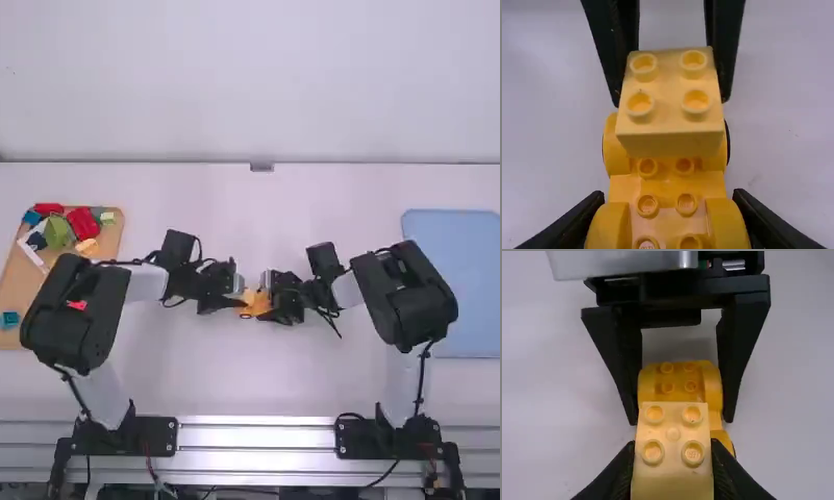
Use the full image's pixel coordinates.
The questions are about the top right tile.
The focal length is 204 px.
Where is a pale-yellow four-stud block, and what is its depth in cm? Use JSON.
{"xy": [669, 142], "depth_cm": 6.5}
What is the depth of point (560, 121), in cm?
13.7
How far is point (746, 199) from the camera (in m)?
0.080
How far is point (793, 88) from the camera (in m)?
0.143
